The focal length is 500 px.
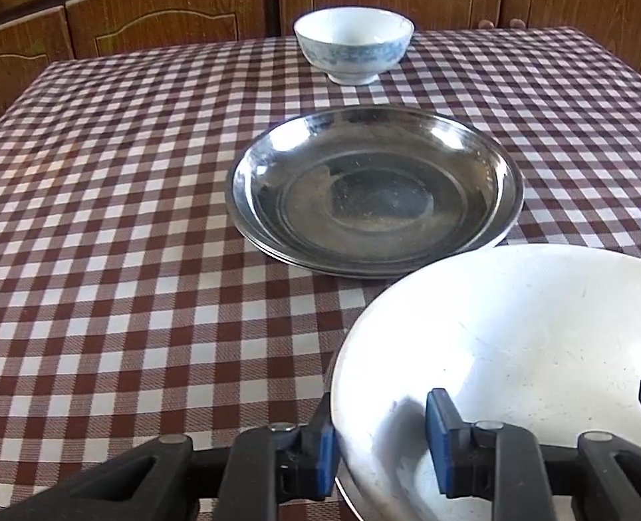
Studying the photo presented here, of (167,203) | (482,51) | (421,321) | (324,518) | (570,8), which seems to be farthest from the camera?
(570,8)

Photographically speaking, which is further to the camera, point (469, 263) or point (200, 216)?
point (200, 216)

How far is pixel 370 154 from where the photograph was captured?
1.311ft

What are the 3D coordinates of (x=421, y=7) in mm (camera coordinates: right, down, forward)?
(156, -423, 734)

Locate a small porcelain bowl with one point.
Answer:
(354, 40)

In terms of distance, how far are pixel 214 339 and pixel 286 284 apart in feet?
0.193

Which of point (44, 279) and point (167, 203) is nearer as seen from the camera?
point (44, 279)

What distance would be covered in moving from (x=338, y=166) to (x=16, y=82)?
2.571ft

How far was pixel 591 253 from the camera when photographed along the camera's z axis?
171 mm

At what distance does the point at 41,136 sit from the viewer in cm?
49.5

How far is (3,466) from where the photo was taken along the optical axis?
22.3cm

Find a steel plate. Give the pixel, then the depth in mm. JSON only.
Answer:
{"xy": [376, 190], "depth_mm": 369}

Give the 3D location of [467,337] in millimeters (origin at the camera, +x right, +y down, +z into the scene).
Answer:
(53, 28, 173)

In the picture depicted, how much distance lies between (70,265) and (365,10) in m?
0.428

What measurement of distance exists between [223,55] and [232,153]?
0.263 m

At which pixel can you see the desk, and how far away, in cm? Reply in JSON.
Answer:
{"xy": [90, 237], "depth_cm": 36.0}

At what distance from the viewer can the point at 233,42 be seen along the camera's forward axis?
0.676 meters

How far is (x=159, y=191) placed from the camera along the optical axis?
0.396 m

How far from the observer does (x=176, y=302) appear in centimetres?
30.7

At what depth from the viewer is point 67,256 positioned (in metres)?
0.345
